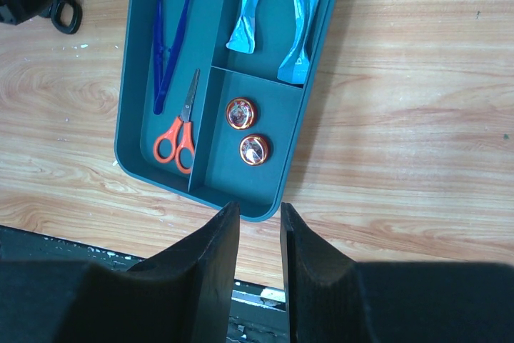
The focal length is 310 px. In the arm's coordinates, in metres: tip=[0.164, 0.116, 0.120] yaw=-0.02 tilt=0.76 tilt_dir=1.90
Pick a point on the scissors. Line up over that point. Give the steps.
Scissors: pixel (182, 121)
Spot straight below the gripper: (304, 172)
Error right in the image ≈ -0.109 m
Error up in the image ≈ 0.041 m
Image right, in the arm's axes = (cos(yaw), sin(yaw)) = (cos(-0.02), sin(-0.02)) = (1.000, -0.020)
Image up, in the arm's axes = (-sin(yaw), cos(yaw)) = (0.020, 1.000)
Move = error right × image right + error up × image up = -0.109 × (1.000, -0.020) + 0.041 × (0.020, 1.000) = (-0.108, 0.043) m
Goal = tip + move = (0.164, 0.116) + (-0.108, 0.043) = (0.056, 0.159) m
Distance to move = √((-0.108)² + 0.043²) = 0.116 m
Already lined up (within 0.02 m)? 0.116 ≥ 0.02, so no
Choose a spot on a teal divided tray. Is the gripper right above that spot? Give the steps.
Teal divided tray: pixel (222, 181)
Spot straight below the gripper: (304, 172)
Error right in the image ≈ -0.074 m
Error up in the image ≈ -0.011 m
Image right, in the arm's axes = (cos(yaw), sin(yaw)) = (cos(-0.02), sin(-0.02)) = (1.000, -0.020)
Image up, in the arm's axes = (-sin(yaw), cos(yaw)) = (0.020, 1.000)
Move = error right × image right + error up × image up = -0.074 × (1.000, -0.020) + (-0.011) × (0.020, 1.000) = (-0.074, -0.010) m
Goal = tip + move = (0.164, 0.116) + (-0.074, -0.010) = (0.090, 0.106) m
Distance to move = √((-0.074)² + (-0.010)²) = 0.075 m
Lined up (within 0.02 m)? 0.075 ≥ 0.02, so no
